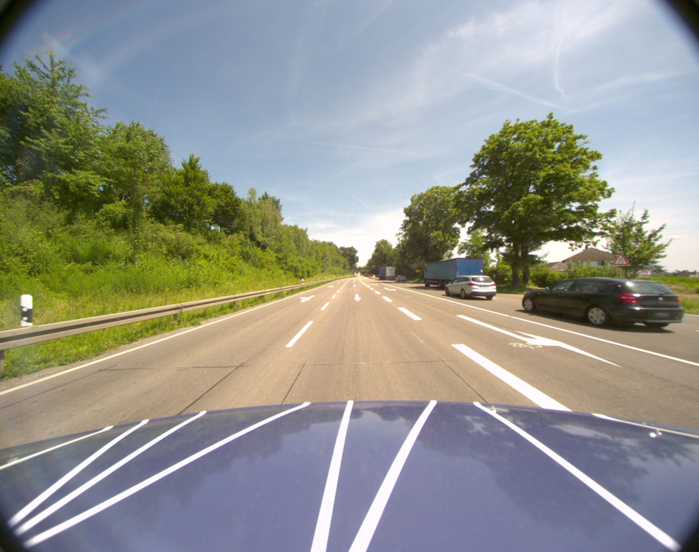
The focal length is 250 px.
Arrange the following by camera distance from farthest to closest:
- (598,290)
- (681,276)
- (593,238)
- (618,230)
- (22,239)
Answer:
(681,276), (593,238), (618,230), (22,239), (598,290)

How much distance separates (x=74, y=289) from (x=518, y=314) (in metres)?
18.3

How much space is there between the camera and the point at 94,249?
49.7 ft

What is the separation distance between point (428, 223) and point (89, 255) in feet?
151

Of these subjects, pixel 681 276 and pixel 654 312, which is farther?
pixel 681 276

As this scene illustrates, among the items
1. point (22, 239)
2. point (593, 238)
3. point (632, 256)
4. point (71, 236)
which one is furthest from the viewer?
point (593, 238)

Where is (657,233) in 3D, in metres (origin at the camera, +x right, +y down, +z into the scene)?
(21.87, -3.24, 17.52)

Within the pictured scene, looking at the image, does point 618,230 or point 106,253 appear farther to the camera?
point 618,230

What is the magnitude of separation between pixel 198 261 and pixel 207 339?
16254 mm

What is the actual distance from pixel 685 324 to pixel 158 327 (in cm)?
1329

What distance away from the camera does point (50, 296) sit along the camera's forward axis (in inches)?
399

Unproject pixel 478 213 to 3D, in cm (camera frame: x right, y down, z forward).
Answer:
(1288, -653, 2477)

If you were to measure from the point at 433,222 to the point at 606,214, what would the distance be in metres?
33.1

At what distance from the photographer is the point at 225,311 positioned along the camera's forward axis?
11.5m

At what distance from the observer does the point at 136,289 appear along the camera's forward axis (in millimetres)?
12406

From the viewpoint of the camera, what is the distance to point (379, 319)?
9.18 metres

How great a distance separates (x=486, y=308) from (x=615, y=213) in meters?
18.7

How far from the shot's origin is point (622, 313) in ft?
21.3

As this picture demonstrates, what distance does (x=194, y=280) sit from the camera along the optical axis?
1611 centimetres

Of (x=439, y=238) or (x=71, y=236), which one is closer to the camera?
(x=71, y=236)

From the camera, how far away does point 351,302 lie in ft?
49.9

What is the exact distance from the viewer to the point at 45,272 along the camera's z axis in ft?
36.1

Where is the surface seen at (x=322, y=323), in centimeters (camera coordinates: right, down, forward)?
(-102, 160, 880)
